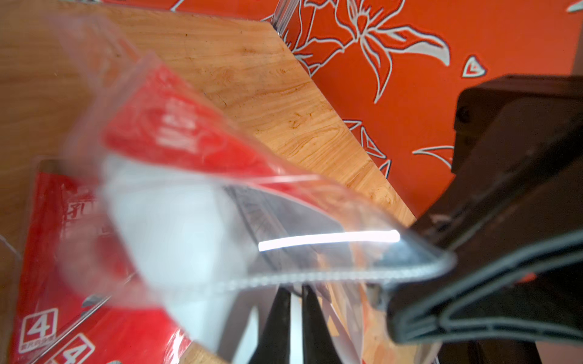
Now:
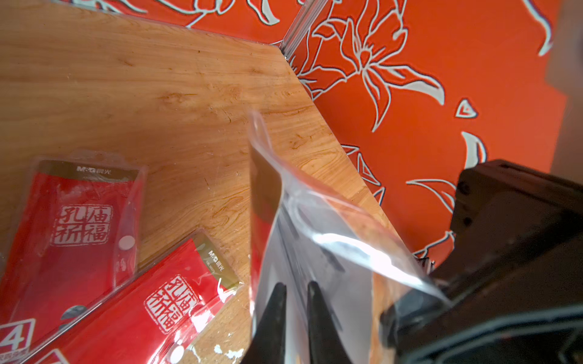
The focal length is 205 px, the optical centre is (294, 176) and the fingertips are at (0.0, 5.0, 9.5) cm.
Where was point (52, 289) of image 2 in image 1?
[69, 280]
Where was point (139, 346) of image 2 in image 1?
[156, 329]
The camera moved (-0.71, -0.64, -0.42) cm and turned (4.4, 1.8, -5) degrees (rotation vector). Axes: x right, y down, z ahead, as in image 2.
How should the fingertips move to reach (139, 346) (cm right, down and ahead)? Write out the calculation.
Match in image 1: (156, 329)
Lens distortion: small, but non-square pixels can throw off triangulation
Depth by eye: about 17.2 cm
Right of the camera: about -13.1 cm
Down from the camera: about 13.5 cm
From the fingertips = (right, down, depth) - fingertips = (-13.1, 13.5, 17.2) - (0.0, 5.0, 9.5) = (-13.1, 8.5, 7.7) cm
Would closing now pinch that exact spot? no
